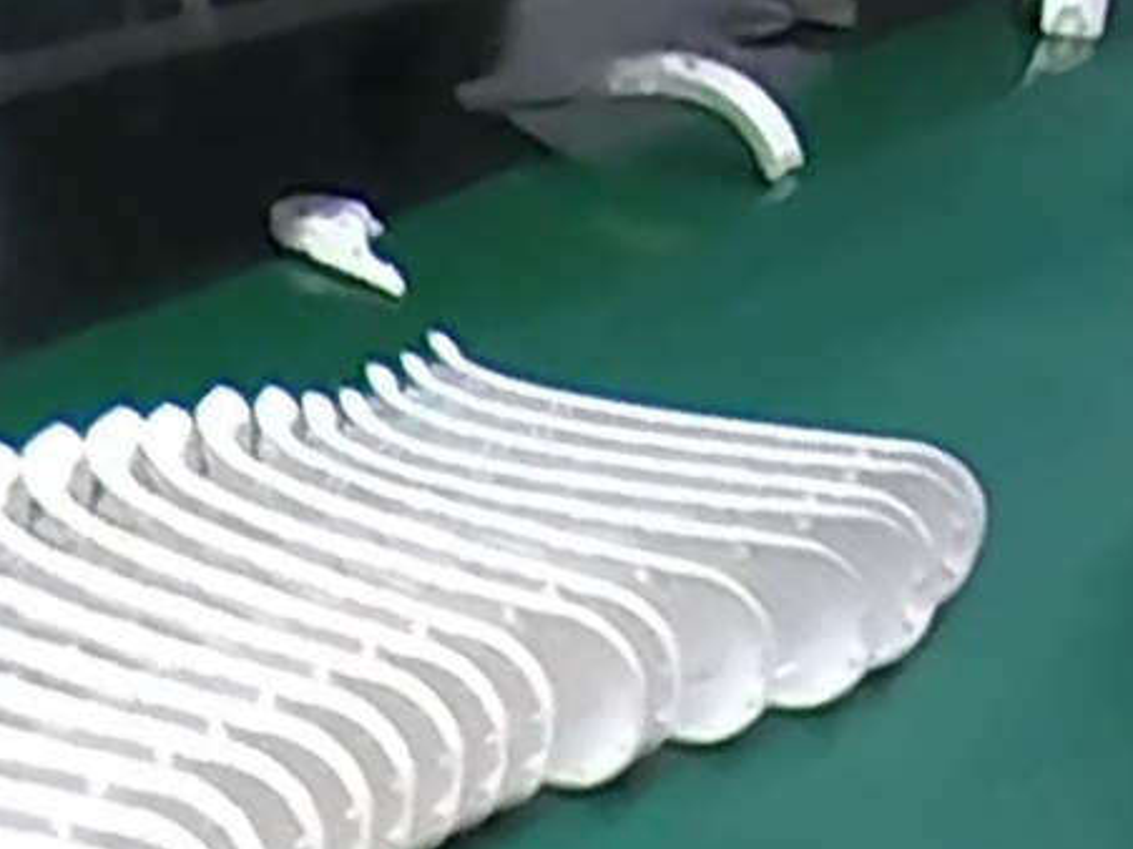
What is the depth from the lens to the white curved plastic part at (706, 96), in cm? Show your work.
Edge pixels: (611, 62), (803, 170)
True span across the line of sight ≈ 11.8 cm
Span in the image = √((803 - 611)² + (170 - 62)²) = 220 px
Focal length ≈ 1910 px
Distance from the camera = focal length · true span / span in the image = 1910 · 11.8 / 220 = 102.4 cm
